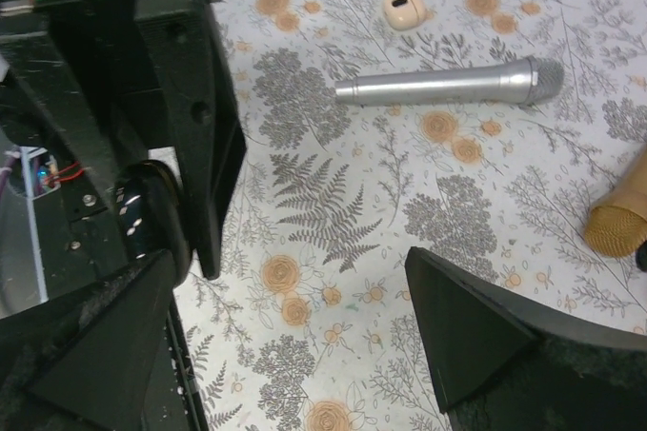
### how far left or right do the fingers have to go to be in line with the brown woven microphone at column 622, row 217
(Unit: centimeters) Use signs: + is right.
29.0

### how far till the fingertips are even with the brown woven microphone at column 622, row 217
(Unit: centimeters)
14.0

